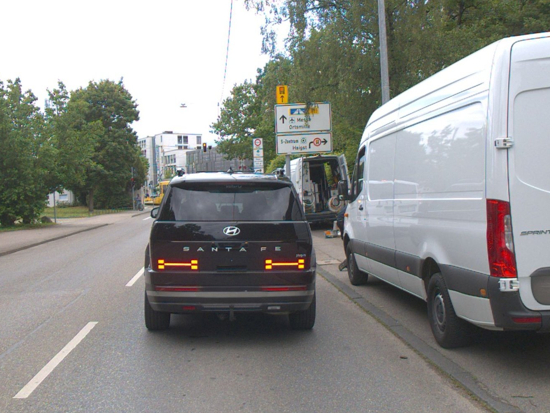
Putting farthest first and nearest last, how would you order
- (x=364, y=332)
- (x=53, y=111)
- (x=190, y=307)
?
1. (x=53, y=111)
2. (x=364, y=332)
3. (x=190, y=307)

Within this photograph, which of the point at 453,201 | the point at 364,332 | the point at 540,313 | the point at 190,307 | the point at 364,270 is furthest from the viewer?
the point at 364,270

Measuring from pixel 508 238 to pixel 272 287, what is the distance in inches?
93.9

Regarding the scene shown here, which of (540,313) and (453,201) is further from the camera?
(453,201)

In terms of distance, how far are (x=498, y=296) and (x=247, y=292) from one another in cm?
241

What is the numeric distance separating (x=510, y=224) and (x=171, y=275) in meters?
3.15

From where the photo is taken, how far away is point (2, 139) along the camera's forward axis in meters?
31.6

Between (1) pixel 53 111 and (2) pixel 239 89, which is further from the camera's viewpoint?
(2) pixel 239 89

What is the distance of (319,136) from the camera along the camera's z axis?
24.1m

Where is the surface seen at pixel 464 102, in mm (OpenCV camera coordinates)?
(1664, -876, 5993)

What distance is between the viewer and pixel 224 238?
653 cm

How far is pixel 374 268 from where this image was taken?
9590 mm

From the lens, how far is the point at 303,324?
754 cm

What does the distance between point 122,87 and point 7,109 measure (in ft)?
102

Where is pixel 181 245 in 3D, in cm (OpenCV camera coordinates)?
(-93, 37, 660)

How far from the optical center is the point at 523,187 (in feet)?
17.0

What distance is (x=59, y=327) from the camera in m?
7.48

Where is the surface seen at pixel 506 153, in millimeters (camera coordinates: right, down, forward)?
(1758, -387, 5222)

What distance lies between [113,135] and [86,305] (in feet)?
168

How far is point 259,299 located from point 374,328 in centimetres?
151

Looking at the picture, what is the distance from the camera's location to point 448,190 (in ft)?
20.7

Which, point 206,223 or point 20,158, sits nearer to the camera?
point 206,223

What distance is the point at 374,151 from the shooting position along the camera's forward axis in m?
9.44
